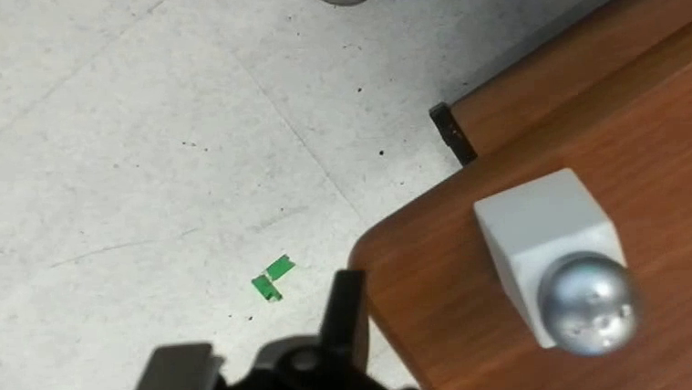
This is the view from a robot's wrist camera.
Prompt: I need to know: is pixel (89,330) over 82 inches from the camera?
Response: nope

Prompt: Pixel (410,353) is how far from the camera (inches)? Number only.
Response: 9.9

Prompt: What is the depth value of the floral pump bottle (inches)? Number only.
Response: not in this picture

